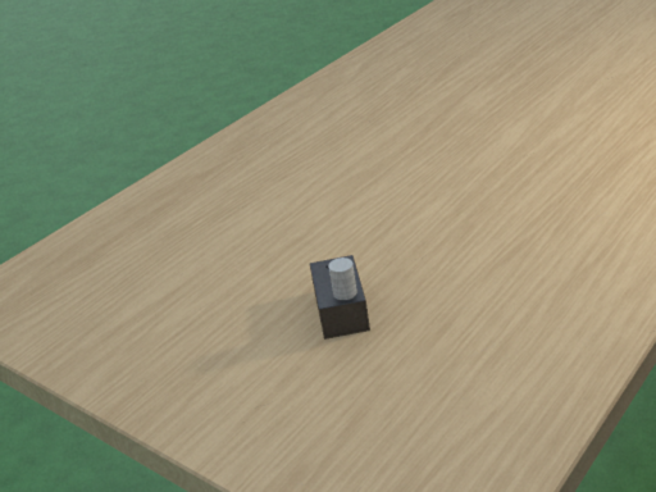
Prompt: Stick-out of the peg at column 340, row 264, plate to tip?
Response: approximately 1 inch

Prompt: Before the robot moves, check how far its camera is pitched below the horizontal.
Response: approximately 33 degrees

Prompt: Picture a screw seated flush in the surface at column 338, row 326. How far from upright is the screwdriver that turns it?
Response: approximately 90 degrees

